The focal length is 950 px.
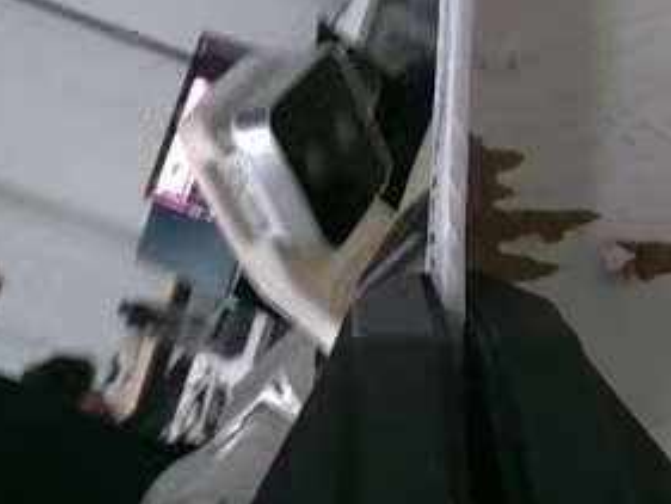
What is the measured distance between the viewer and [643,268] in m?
0.113

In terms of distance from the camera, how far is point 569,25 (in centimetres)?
11.3

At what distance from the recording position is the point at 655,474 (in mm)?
68

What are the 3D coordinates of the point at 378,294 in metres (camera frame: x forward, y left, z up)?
(0.087, -0.004, -0.004)

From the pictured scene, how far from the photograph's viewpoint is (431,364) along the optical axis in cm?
7.5

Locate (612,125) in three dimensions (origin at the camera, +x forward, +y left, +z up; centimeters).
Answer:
(11.3, -3.4, 1.5)

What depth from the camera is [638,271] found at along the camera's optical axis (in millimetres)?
113

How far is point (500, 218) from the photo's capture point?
0.110 m

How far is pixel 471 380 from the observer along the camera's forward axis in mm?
79

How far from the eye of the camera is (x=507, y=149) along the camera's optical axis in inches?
4.35

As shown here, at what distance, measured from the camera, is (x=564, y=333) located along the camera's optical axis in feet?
0.261
